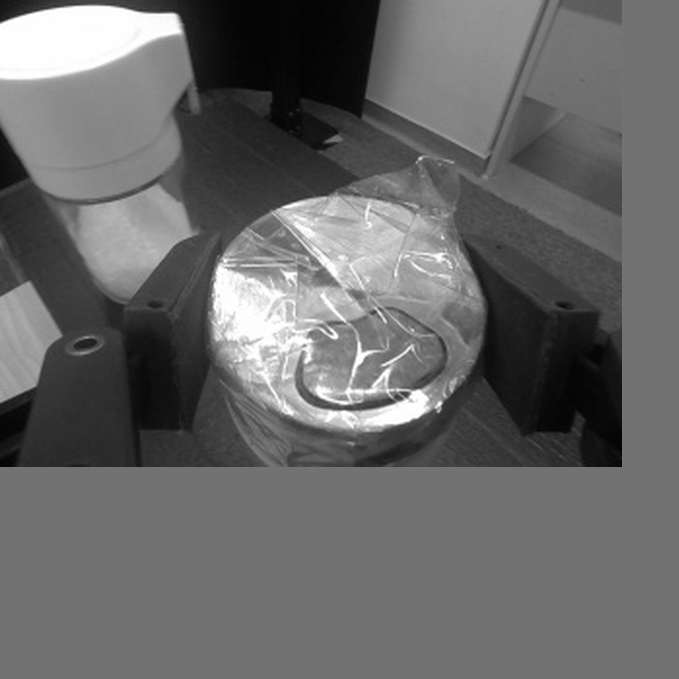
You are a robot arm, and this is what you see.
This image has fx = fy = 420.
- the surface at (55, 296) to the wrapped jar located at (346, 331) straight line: 23.3 centimetres
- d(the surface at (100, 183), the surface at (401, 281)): 13.5 centimetres
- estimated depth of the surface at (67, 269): 26.4 centimetres
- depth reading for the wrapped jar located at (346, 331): 8.2 centimetres
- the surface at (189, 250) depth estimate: 9.4 centimetres
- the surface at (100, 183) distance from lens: 16.8 centimetres
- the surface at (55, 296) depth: 25.0 centimetres
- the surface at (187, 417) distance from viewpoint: 7.9 centimetres
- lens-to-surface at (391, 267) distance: 9.0 centimetres
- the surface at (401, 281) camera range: 8.8 centimetres
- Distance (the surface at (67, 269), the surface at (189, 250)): 21.3 centimetres
